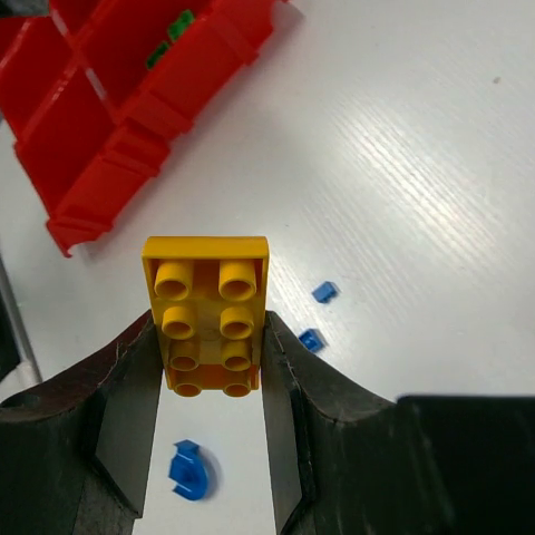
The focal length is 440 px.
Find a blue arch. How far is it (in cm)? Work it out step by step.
Position in the image: (191, 472)
Edge pixels: (178, 442), (197, 500)
Span in the image = sqrt((197 - 178)^2 + (500 - 442)^2) = 61 px
Physical span: about 5.2 cm
Distance = focal length * physical span / span in the image = 440 * 5.2 / 61 = 37.5 cm
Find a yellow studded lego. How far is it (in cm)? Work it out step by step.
Position in the image: (205, 307)
Edge pixels: (153, 317), (264, 317)
Span in the image = 264 - 153 = 111 px
Physical span: about 3.1 cm
Distance = focal length * physical span / span in the image = 440 * 3.1 / 111 = 12.3 cm
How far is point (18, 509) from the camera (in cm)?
5.3
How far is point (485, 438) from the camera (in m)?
0.032
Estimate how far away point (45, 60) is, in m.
0.539
